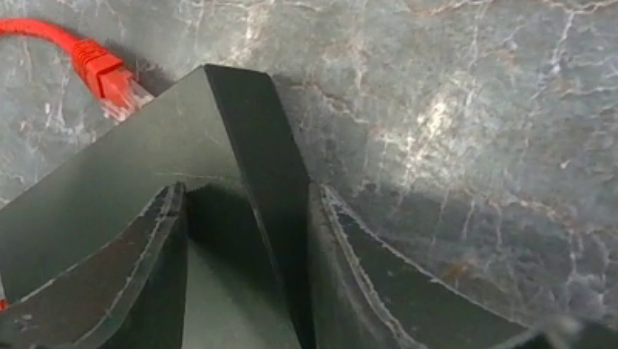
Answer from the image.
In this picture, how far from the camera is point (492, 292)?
about 5.5 inches
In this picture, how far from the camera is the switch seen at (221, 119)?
about 5.6 inches
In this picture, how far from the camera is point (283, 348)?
about 5.3 inches
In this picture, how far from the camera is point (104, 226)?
about 6.5 inches
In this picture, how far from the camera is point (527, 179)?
about 5.3 inches
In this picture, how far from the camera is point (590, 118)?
about 5.1 inches
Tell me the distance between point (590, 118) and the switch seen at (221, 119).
about 2.9 inches
